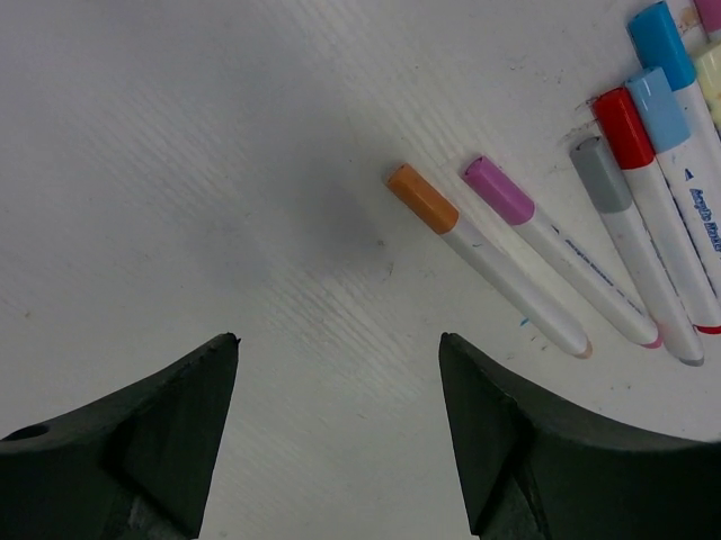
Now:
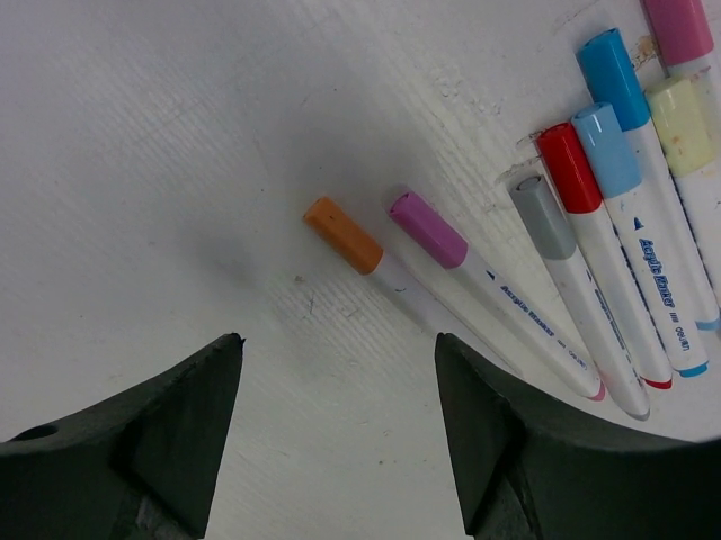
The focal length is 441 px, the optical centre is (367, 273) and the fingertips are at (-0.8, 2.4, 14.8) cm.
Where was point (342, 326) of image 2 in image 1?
[419, 285]
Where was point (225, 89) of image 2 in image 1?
[321, 72]
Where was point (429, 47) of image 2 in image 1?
[498, 27]
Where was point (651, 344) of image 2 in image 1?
[704, 290]
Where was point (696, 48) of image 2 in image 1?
out of view
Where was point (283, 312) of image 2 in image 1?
[365, 275]
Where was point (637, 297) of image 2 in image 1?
[689, 245]
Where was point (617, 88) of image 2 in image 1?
[667, 52]
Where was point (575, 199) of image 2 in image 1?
[629, 156]
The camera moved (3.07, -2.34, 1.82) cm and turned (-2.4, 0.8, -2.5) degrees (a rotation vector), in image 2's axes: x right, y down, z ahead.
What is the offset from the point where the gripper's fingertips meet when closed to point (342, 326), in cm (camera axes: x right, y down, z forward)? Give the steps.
Match in image 1: (419, 285)
Lens distortion: small
Corrected for the turn = (419, 285) rotated by (2.4, -0.8, 2.5) degrees = (413, 269)
Disparity in x = 413 - 342 = 71 px
Pixels from centre = 413 - 367 = 46 px
Depth = (focal length * move right - pixels from centre * move ahead) / disparity = (441 * 3.07 - 46 * 1.82) / 71 = (1353.87 - 83.72) / 71 = 1270.15 / 71 = 17.9 cm
Right of the camera = (x - centre x) * depth / focal length = (342 - 367) * 17.9 / 441 = -1.0 cm
Down from the camera = (y - centre y) * depth / focal length = (326 - 273) * 17.9 / 441 = 2.2 cm
From the fingertips = (right, down, depth) - fingertips = (-1.0, 2.2, 17.9) - (-0.8, 2.4, 14.8) = (-0.2, -0.2, 3.1) cm
Between the fingers? no
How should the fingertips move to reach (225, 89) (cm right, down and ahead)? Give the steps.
Match in image 1: (321, 72)
Lens distortion: small
Corrected for the turn = (321, 72) rotated by (2.4, -0.8, 2.5) degrees = (323, 47)
Disparity in x = 323 - 225 = 98 px
Pixels from centre = 323 - 367 = -44 px
Depth = (focal length * move right - pixels from centre * move ahead) / disparity = (441 * 3.07 - (-44) * 1.82) / 98 = (1353.87 - (-80.08)) / 98 = 1433.95 / 98 = 14.6 cm
Right of the camera = (x - centre x) * depth / focal length = (225 - 367) * 14.6 / 441 = -4.7 cm
Down from the camera = (y - centre y) * depth / focal length = (89 - 273) * 14.6 / 441 = -6.1 cm
From the fingertips = (right, down, depth) - fingertips = (-4.7, -6.1, 14.6) - (-0.8, 2.4, 14.8) = (-3.9, -8.5, -0.2) cm
Between the fingers? no
